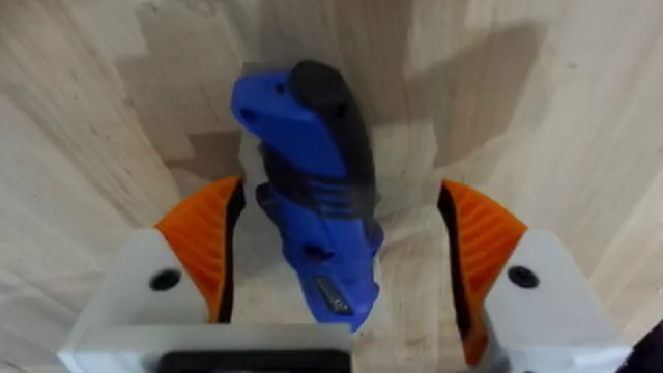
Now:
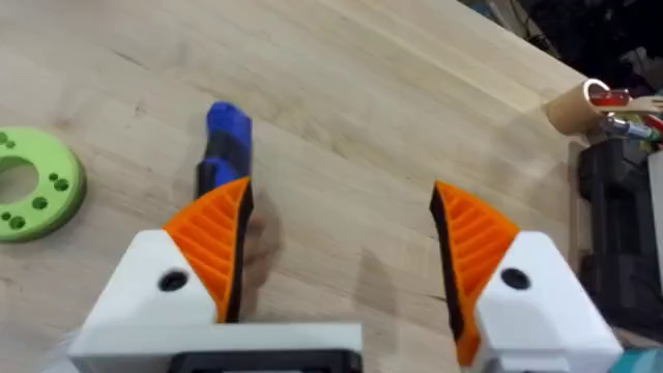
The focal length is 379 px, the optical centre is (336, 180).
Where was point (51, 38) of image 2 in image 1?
out of view
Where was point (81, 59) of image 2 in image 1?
out of view
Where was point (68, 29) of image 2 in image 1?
out of view
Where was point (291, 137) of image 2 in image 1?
hidden
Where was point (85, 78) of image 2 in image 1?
out of view
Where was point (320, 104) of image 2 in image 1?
hidden
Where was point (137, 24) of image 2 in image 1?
out of view
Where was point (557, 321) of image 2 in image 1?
on the gripper
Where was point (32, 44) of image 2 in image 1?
out of view
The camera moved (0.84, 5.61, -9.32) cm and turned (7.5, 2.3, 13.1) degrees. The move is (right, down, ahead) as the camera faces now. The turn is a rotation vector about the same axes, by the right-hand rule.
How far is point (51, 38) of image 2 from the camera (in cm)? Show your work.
Match in image 1: out of view, so can't triangulate
Depth ≈ 20.9 cm
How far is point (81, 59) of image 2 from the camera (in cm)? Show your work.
Match in image 1: out of view, so can't triangulate
Depth ≈ 21.8 cm
